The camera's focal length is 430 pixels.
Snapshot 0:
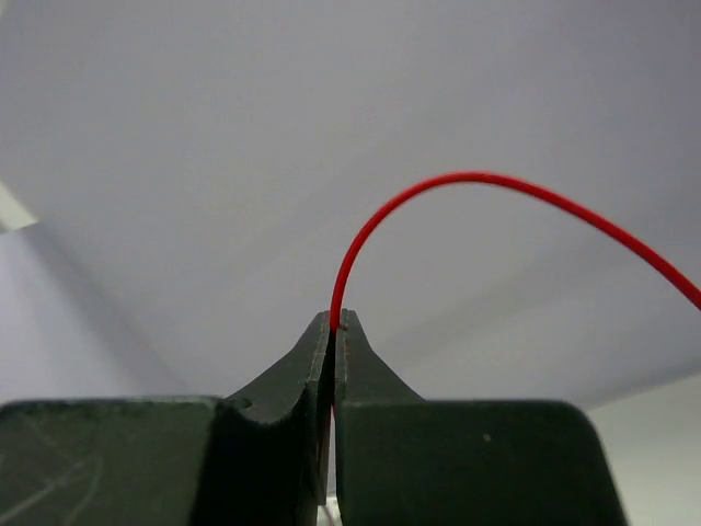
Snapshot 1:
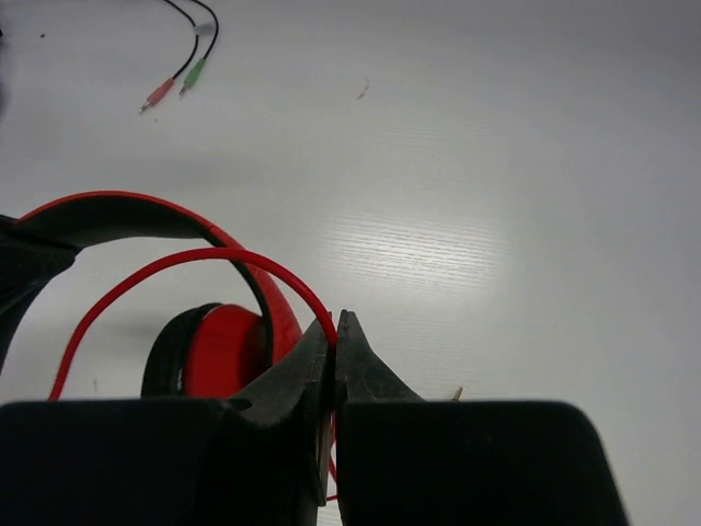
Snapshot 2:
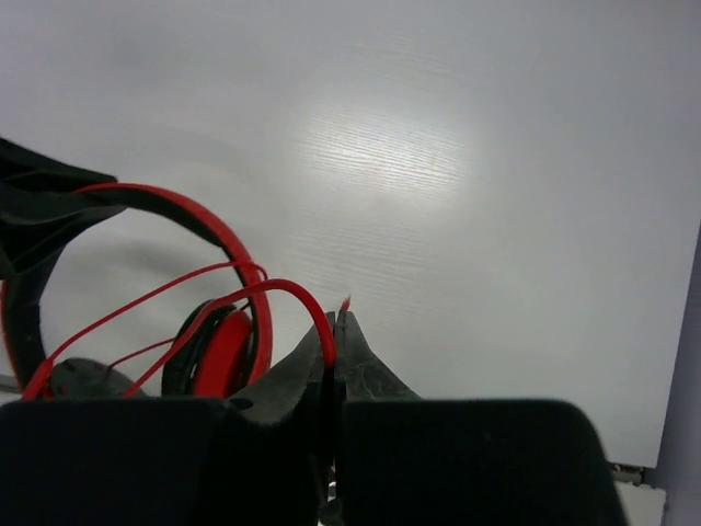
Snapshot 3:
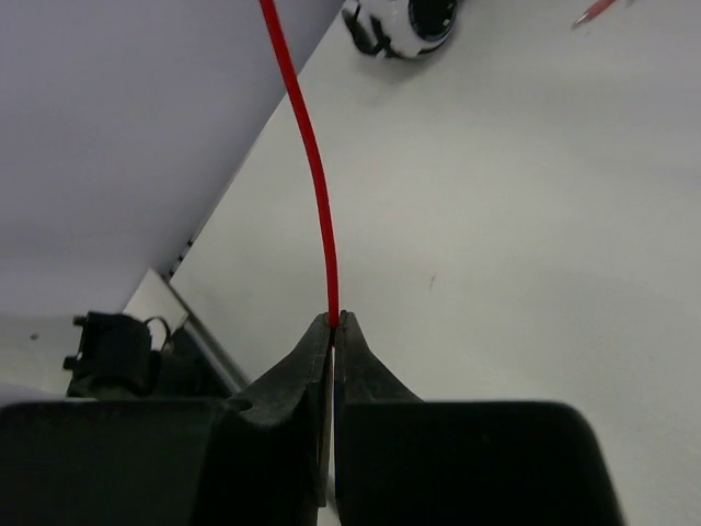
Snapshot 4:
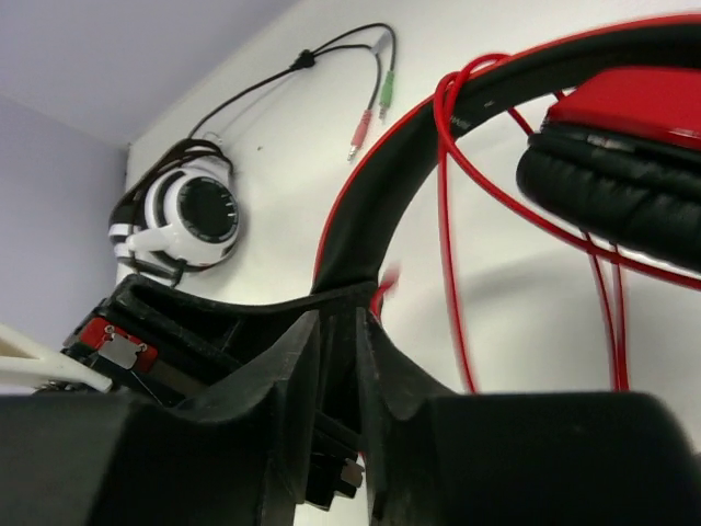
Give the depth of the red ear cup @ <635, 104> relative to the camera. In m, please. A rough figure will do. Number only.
0.10
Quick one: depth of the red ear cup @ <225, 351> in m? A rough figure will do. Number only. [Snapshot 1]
0.17
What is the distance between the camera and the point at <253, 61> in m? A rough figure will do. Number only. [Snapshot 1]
0.45
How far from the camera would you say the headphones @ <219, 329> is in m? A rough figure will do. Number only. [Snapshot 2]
0.28
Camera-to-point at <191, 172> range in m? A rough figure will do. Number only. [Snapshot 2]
0.42
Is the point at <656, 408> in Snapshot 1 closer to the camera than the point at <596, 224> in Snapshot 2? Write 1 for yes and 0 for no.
1
